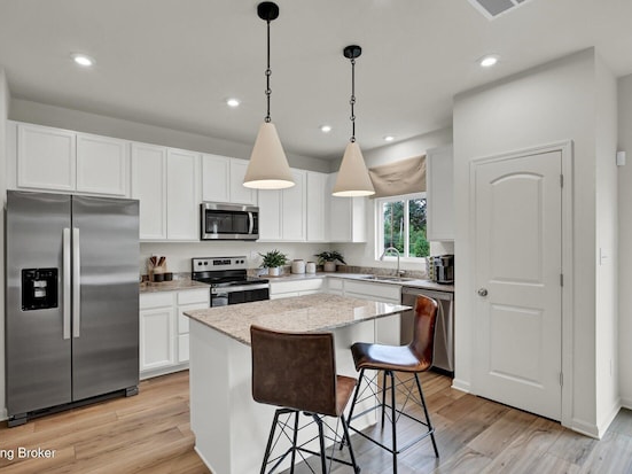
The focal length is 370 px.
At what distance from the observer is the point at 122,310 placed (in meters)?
3.05

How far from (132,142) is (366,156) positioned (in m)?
3.02

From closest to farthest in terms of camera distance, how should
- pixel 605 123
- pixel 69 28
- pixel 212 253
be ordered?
pixel 69 28 → pixel 605 123 → pixel 212 253

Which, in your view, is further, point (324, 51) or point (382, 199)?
point (382, 199)

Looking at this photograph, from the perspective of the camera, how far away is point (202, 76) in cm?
284

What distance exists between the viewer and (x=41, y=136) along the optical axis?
3.04m

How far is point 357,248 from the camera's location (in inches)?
211

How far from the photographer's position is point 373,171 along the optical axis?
5017 millimetres

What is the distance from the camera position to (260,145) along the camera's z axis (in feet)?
6.41

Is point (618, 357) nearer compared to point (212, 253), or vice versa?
point (618, 357)

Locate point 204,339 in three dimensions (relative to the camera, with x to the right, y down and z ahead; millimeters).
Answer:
(-653, 597, 2132)

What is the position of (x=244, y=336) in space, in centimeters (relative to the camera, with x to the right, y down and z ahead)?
(-34, 48, 175)

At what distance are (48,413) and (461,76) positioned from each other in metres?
4.13

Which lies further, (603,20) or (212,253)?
(212,253)

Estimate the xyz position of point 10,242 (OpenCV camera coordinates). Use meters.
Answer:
(-2.21, 0.04, 2.57)

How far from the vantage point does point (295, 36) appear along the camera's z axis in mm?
2317

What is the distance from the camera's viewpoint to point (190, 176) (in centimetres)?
398

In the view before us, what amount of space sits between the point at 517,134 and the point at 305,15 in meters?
1.86

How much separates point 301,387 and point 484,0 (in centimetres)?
221

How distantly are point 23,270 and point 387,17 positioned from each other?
3.01m

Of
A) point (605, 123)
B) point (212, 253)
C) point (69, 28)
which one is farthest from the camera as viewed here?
point (212, 253)

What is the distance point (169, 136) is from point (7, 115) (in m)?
1.48

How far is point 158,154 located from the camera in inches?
148
